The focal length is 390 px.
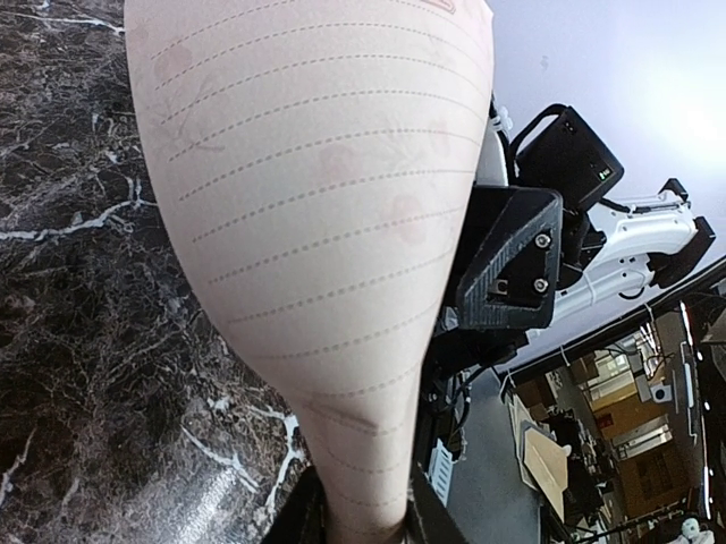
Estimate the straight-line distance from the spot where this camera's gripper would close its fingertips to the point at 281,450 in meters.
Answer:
0.210

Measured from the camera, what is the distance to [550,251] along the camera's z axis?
16.2 cm

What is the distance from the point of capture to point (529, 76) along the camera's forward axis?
542 mm

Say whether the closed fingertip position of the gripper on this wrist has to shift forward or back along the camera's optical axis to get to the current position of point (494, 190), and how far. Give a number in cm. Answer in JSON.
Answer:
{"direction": "forward", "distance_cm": 8.1}

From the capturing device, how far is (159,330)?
244mm

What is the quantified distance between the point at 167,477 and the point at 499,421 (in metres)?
0.639

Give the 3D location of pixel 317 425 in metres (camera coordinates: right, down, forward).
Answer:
(-0.007, 0.027, 0.066)

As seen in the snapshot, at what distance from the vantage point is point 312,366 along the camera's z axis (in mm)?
61

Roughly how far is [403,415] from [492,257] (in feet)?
0.295

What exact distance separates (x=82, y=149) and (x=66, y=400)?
19.5cm

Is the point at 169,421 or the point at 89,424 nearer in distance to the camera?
the point at 89,424

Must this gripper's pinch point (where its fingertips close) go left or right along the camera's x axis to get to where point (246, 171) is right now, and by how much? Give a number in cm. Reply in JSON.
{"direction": "left", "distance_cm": 1.8}

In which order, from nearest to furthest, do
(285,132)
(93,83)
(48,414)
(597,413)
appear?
(285,132) → (48,414) → (93,83) → (597,413)

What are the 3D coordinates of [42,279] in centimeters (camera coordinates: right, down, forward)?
(-19.1, 0.4, 18.6)

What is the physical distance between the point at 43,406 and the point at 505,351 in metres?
0.479

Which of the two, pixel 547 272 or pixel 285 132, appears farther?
pixel 547 272

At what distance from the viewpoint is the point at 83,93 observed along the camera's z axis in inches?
10.42

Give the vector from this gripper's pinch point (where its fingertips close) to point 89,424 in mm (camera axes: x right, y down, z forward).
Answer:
(-152, 31, 81)

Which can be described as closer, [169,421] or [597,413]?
[169,421]

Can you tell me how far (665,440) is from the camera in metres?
3.627

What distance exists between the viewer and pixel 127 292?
9.29 inches

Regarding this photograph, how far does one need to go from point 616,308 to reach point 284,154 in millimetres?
805

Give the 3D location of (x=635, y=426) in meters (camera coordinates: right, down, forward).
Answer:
(3.788, 2.056, 3.990)

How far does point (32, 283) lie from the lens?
0.179 meters

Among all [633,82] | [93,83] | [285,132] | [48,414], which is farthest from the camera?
[633,82]

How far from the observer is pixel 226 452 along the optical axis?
238 millimetres

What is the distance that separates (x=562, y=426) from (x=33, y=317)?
12.551 ft
